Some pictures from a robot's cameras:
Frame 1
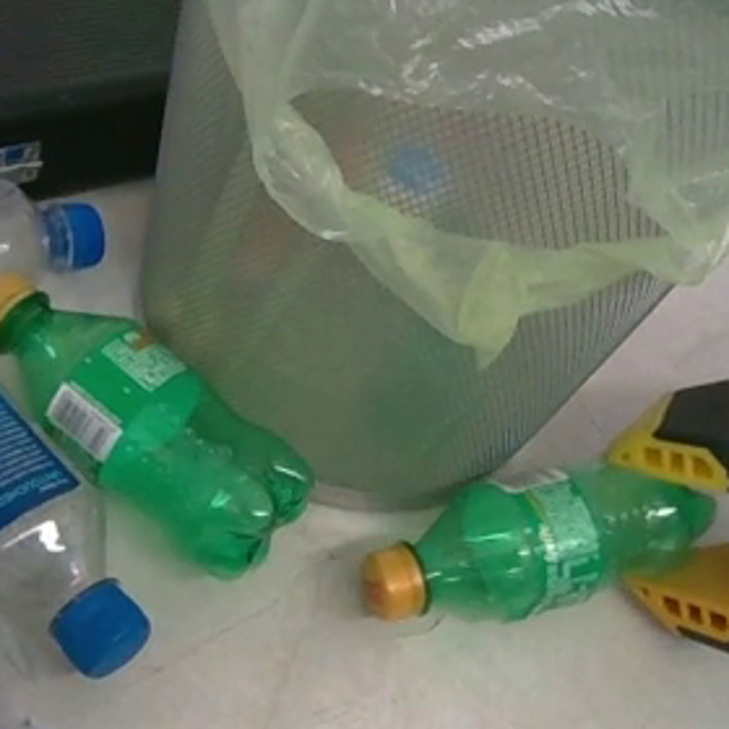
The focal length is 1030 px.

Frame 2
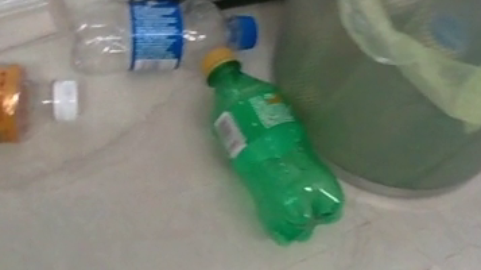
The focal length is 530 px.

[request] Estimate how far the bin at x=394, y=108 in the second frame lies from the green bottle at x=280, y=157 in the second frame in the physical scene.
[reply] 8.7cm
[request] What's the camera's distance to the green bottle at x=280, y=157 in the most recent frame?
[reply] 37.1cm
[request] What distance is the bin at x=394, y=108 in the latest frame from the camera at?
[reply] 33.3cm
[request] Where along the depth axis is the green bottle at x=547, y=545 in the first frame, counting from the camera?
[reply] 42.6cm
